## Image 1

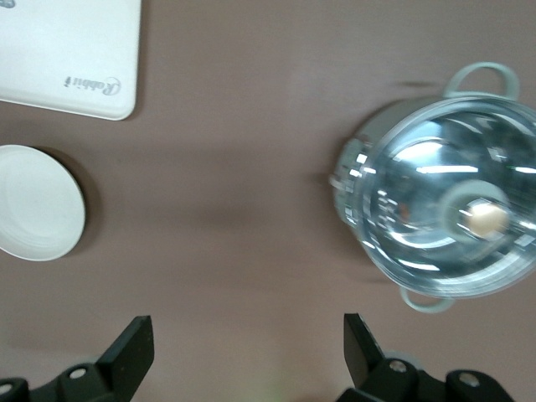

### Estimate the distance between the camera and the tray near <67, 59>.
18.9 inches

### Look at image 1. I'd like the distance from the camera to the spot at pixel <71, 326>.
24.2 inches

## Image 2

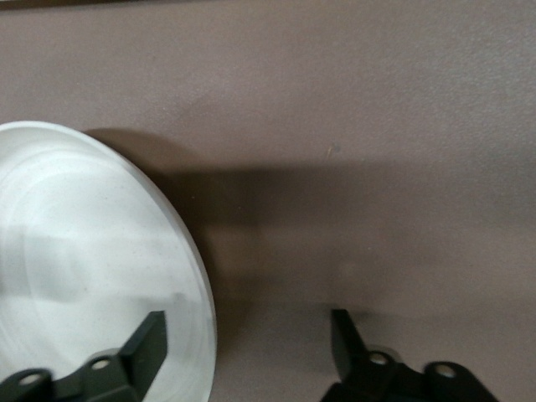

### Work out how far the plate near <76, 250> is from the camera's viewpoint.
7.6 inches

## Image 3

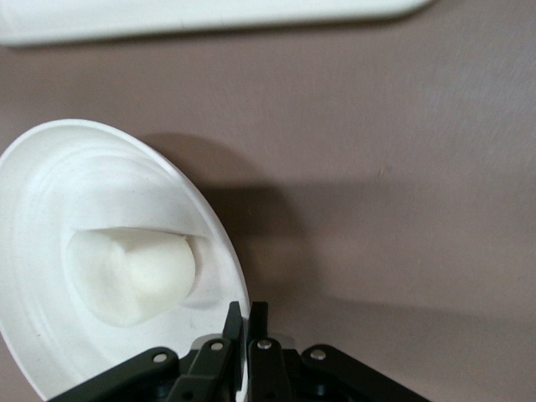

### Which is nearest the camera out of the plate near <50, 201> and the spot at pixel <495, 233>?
The spot at pixel <495, 233>

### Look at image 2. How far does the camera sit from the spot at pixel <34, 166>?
7.0 inches

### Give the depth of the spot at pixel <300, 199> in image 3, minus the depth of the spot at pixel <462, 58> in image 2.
1.9 inches

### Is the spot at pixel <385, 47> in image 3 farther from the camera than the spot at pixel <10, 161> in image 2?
No

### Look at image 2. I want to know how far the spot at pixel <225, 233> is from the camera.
6.4 inches

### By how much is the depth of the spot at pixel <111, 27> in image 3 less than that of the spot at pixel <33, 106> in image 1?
12.6 inches

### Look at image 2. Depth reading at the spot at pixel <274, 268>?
6.2 inches

